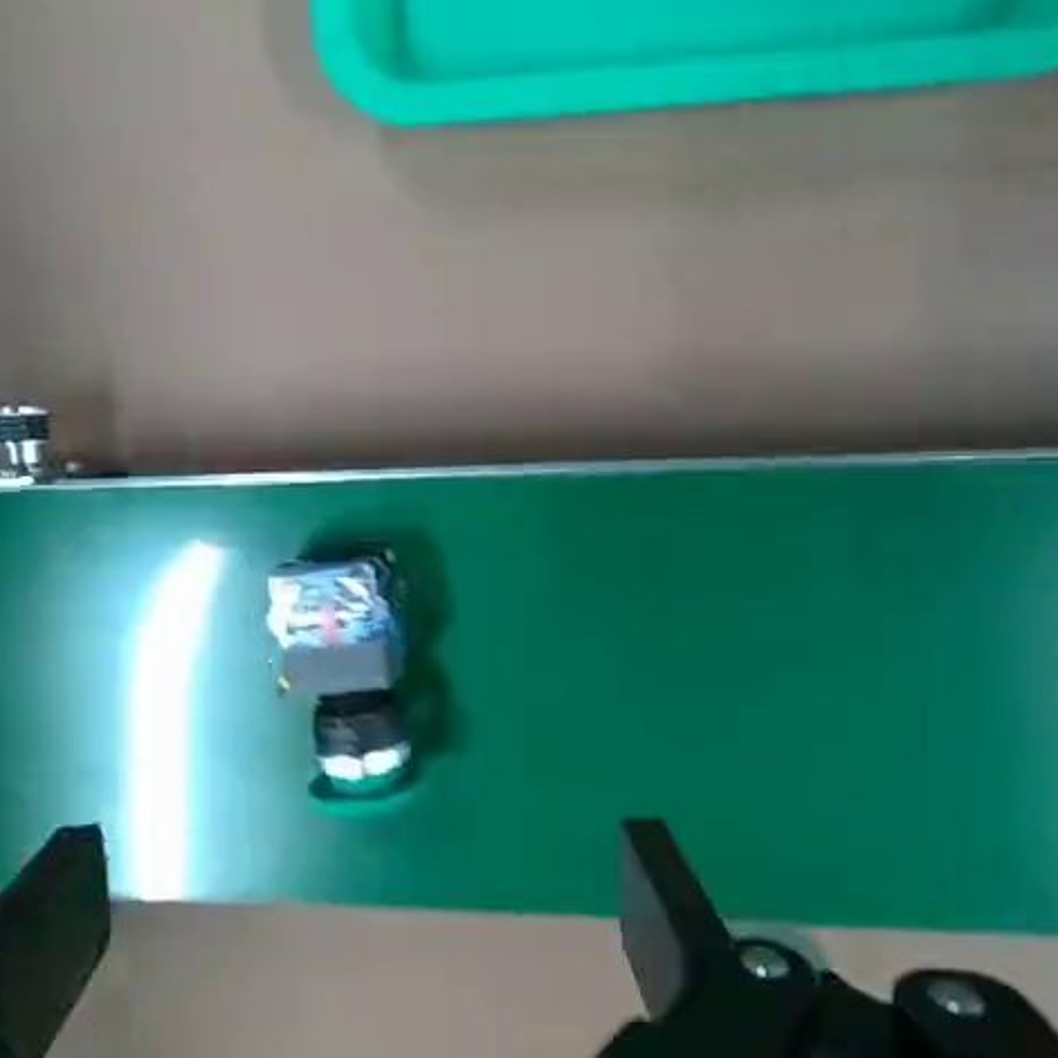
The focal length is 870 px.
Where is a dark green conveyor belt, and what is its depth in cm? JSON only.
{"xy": [776, 679], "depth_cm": 26.7}
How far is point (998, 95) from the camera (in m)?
0.296
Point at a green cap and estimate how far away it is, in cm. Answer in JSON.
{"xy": [365, 787], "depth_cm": 27.8}
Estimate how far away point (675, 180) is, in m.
0.316
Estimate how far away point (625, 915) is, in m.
0.133
